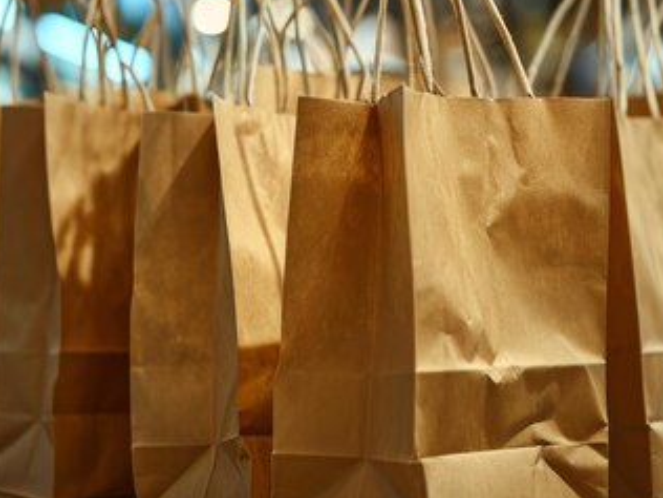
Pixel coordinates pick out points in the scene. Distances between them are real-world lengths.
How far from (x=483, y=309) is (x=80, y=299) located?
2.68 ft

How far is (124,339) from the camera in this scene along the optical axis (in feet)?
8.16

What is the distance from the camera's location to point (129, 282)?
2518 millimetres

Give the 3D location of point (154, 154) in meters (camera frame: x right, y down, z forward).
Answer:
(-0.29, -0.16, 2.26)

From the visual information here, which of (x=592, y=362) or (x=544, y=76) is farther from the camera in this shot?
(x=544, y=76)

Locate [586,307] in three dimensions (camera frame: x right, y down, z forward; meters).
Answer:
(0.39, 0.09, 2.09)

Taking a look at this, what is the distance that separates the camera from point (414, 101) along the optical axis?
1933 millimetres

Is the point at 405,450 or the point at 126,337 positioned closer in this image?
the point at 405,450

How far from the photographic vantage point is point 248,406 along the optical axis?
2131mm

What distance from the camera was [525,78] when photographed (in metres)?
2.03

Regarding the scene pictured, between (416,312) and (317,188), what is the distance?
25 centimetres

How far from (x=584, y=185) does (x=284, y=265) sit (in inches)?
19.0

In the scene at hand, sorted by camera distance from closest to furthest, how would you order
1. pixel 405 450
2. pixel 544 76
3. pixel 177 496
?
pixel 405 450 → pixel 177 496 → pixel 544 76

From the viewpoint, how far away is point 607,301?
2301 mm

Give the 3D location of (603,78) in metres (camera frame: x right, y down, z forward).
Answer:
(0.58, -0.36, 2.87)

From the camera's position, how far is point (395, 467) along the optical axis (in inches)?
74.8

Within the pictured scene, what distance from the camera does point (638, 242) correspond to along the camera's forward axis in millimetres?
2304

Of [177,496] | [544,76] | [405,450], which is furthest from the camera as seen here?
[544,76]

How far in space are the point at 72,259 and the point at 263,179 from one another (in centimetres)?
43

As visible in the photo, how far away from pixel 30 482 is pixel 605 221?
1120 millimetres

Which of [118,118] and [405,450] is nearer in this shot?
[405,450]

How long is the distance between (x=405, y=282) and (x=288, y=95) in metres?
0.88

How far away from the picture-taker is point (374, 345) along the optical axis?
6.46 feet
